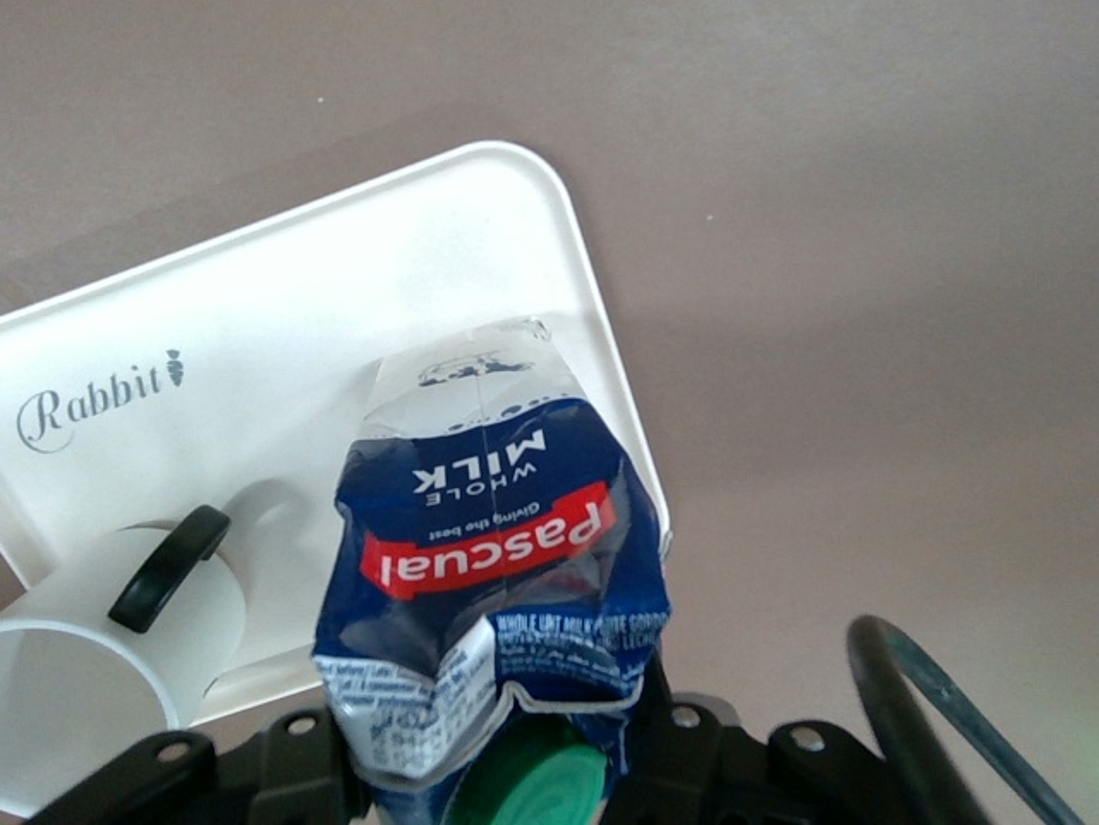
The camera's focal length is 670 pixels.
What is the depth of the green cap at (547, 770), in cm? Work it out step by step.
Real size ≈ 2.3 cm
Opposite edges: (469, 770), (605, 770)
Size in pixels = 605 - 469 = 136 px
Distance = focal length · real size / size in pixels = 670 · 2.3 / 136 = 11.3 cm
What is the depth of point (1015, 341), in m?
0.321
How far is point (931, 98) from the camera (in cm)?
28.5
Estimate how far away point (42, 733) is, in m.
0.249
